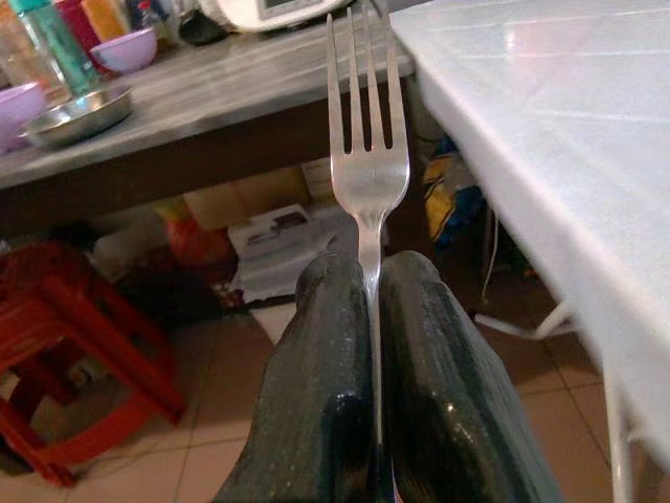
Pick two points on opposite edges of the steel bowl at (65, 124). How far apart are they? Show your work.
Physical size ≈ 14.0 cm
Edges: (30, 140), (130, 97)
Size in pixels = √((130 - 30)² + (140 - 97)²) = 109 px
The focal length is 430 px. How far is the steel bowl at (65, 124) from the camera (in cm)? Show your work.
Depth = focal length · physical size / size in pixels = 430 · 14.0 / 109 = 55.2 cm
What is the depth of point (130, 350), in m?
0.946
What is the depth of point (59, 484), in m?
1.012
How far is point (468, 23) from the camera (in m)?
0.524
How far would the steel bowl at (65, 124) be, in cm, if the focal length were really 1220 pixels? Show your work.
Depth = focal length · physical size / size in pixels = 1220 · 14.0 / 109 = 156.7 cm
